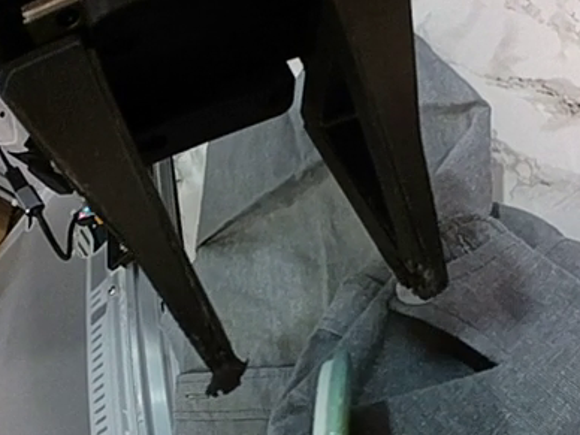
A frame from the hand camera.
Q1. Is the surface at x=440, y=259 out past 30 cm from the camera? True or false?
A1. False

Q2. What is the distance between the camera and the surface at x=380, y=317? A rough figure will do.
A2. 14 cm

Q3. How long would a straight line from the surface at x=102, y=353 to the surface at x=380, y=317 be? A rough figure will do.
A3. 39 cm

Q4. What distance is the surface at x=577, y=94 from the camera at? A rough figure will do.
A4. 27 cm

